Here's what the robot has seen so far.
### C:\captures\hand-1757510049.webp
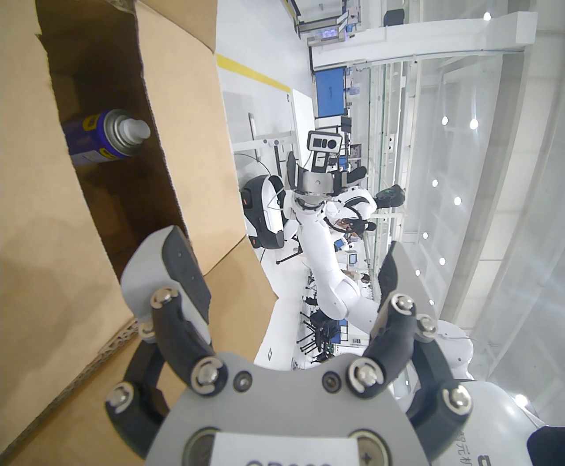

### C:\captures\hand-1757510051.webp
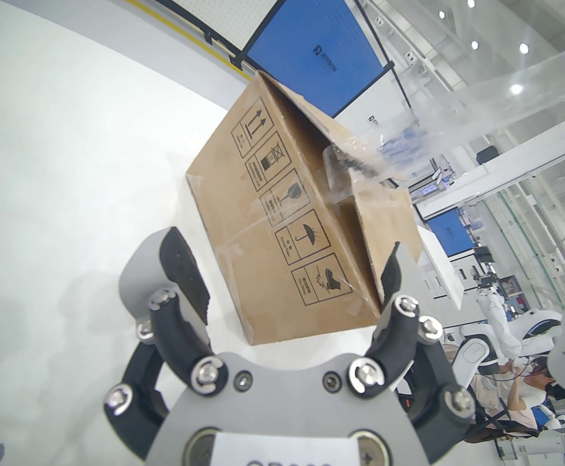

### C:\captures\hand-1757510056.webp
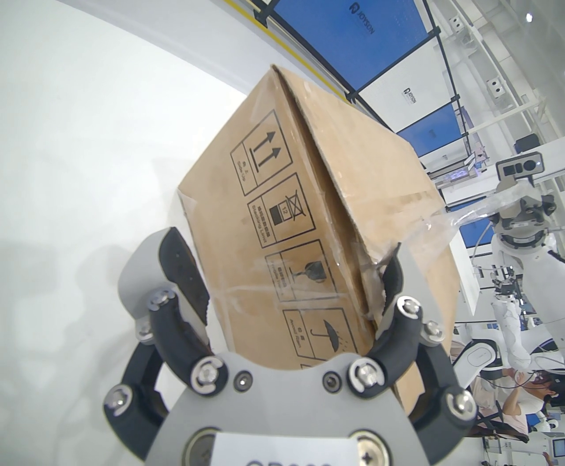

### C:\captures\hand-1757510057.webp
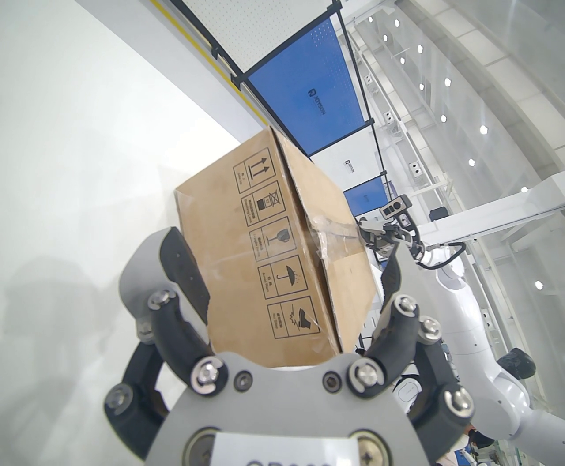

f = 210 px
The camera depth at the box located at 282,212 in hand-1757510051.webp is 18.9 cm.
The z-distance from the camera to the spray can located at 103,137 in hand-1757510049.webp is 18.4 cm.
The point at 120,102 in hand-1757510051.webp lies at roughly 25.2 cm from the camera.
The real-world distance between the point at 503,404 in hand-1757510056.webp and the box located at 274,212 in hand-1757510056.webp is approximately 261.9 cm.
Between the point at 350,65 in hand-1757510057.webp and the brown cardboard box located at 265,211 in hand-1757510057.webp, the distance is 273.8 cm.
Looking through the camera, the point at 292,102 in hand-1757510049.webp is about 131.5 cm away.
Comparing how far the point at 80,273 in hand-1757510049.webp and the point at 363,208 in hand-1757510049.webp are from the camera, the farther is the point at 363,208 in hand-1757510049.webp.
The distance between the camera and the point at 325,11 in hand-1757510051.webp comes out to 175.7 cm.
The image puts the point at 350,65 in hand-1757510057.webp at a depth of 219.0 cm.
